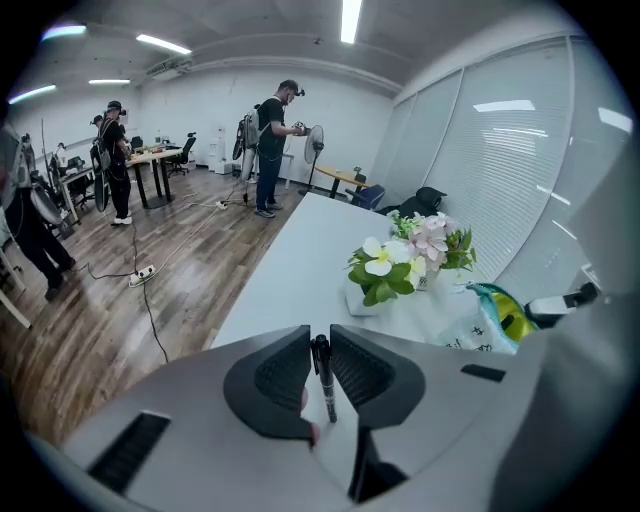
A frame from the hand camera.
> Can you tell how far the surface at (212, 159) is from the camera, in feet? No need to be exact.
Around 10 feet.
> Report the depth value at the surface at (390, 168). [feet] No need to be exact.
Close to 7 feet.
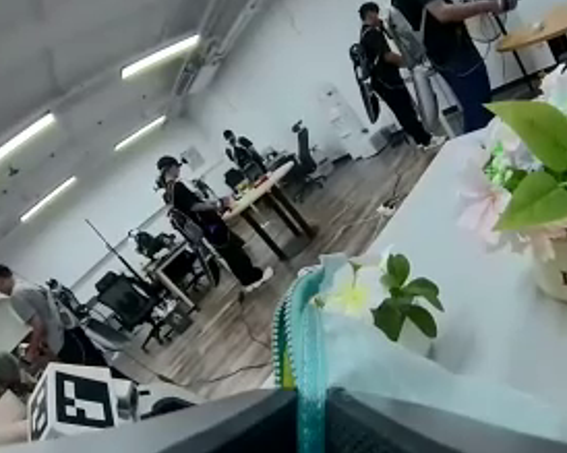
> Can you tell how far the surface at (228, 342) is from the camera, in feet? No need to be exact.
Around 8 feet.
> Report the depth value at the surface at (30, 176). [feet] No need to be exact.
Close to 15 feet.
